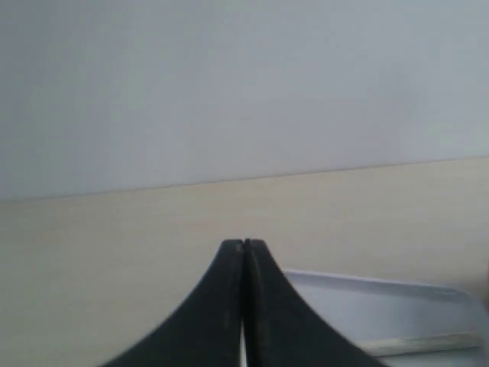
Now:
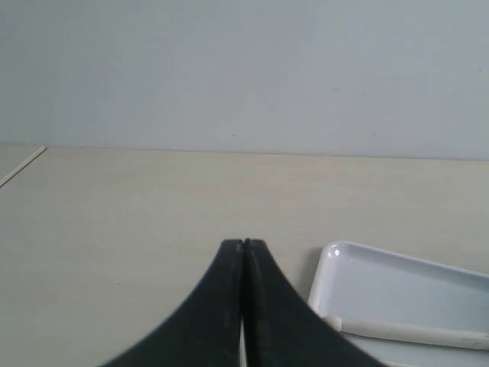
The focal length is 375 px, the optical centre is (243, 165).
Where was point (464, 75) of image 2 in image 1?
[357, 93]
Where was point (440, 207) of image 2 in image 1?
[349, 217]
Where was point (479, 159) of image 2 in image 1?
[381, 164]
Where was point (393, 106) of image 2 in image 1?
[300, 126]
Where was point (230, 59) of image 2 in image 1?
[140, 98]
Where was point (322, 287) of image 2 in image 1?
hidden
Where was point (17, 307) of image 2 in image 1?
out of view
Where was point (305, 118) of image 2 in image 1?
[222, 146]
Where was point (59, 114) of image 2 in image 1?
out of view
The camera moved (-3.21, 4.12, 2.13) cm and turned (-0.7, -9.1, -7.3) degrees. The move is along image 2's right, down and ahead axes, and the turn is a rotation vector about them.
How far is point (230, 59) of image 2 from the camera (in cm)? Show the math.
Same point in image 1: (140, 98)
Lens distortion: small
Corrected for the turn = (140, 98) rotated by (0.7, 9.1, 7.3) degrees = (211, 87)
Shift in y = 87 − 59 = 28 px
Pixels from centre = 87 − 165 = -78 px
Depth = (focal length × move down − pixels from centre × move ahead) ÷ shift = (375 × 4.12 − (-78) × 2.13) ÷ 28 = (1545 − (-166.14)) ÷ 28 = 1711.14 ÷ 28 = 61.1 cm
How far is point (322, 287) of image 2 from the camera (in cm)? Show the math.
Same point in image 1: hidden, so can't triangulate
Depth ≈ 39.0 cm
